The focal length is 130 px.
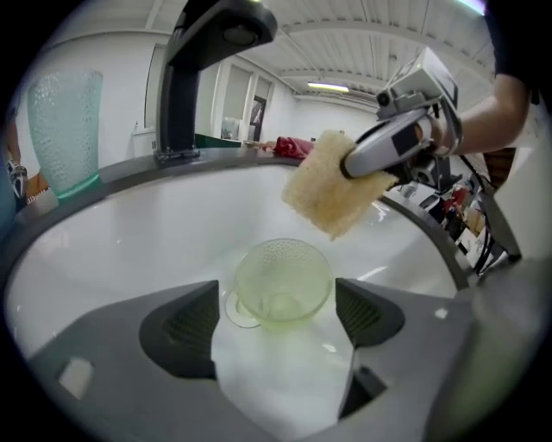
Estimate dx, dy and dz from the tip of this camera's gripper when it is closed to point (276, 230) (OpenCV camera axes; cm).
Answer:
(-1.1, -3.4, 12.7)

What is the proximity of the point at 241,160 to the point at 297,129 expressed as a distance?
16.061 ft

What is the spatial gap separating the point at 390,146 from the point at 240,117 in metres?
4.182

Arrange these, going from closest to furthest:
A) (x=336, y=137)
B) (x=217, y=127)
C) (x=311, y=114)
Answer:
(x=336, y=137) → (x=217, y=127) → (x=311, y=114)

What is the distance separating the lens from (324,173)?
11.9 centimetres

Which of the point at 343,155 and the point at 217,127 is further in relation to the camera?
the point at 217,127

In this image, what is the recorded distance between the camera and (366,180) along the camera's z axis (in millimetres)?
112

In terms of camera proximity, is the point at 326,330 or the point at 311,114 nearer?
the point at 326,330

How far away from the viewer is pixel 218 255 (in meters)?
0.176

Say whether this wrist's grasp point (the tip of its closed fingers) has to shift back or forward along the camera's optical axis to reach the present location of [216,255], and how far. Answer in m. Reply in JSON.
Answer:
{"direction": "forward", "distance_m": 0.062}

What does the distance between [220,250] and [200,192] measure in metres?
0.086

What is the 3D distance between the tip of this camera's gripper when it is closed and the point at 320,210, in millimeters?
72

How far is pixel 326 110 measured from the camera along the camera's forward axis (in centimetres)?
322.6

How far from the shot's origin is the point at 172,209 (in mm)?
114

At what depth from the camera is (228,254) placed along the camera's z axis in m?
0.189

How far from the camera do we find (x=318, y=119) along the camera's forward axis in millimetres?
3475

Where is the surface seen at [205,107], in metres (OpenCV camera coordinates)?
(-1.665, -2.596, 2.211)

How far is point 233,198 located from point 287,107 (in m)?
5.031

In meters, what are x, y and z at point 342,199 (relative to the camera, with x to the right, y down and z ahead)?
(0.063, -0.020, 0.118)

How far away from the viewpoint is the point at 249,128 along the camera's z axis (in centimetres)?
339.2

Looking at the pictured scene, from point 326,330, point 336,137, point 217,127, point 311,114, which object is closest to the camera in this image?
point 336,137

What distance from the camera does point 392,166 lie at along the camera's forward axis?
10.4cm

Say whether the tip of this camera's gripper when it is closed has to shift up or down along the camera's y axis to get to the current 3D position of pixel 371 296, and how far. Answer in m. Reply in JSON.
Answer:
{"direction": "up", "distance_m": 0.021}

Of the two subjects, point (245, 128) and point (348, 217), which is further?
point (245, 128)

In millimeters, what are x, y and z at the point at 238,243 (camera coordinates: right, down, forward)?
(-63, 36, 201)

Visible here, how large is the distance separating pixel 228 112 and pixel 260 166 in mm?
3856

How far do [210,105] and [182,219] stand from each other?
3.731m
